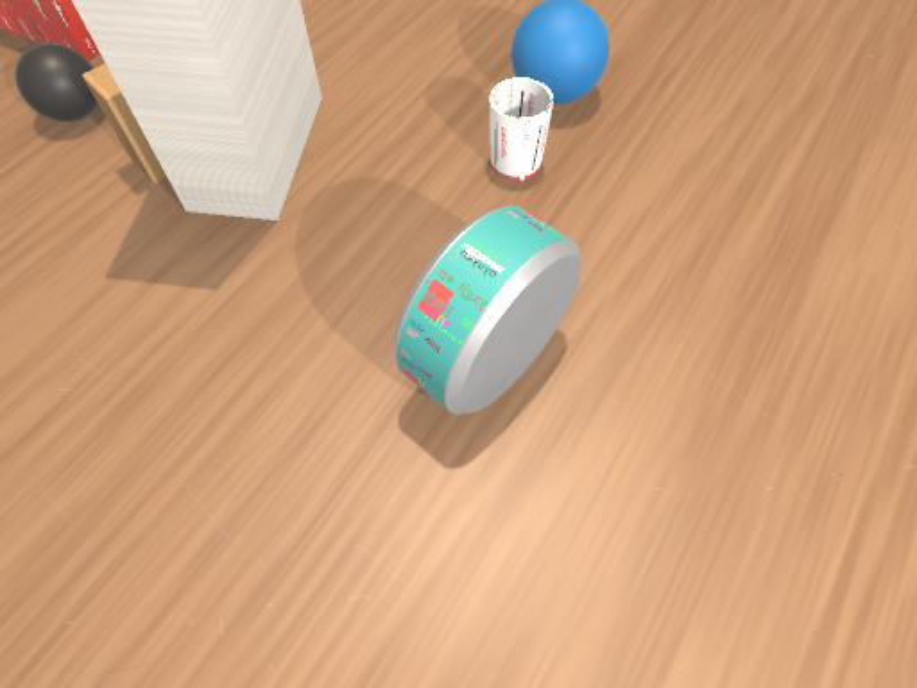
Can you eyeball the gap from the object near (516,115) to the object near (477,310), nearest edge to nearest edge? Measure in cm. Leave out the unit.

7.4

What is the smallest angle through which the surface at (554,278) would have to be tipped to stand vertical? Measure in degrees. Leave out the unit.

0

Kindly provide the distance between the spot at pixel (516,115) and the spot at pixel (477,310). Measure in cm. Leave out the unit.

18.0

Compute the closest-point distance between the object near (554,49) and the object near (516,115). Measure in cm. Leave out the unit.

2.0

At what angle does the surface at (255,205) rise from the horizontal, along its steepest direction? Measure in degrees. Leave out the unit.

90

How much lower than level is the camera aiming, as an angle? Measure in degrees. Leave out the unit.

59

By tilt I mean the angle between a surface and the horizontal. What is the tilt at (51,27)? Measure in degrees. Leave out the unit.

90

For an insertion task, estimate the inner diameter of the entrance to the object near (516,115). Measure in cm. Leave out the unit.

2.9

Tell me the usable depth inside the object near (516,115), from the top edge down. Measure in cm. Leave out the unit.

3.8

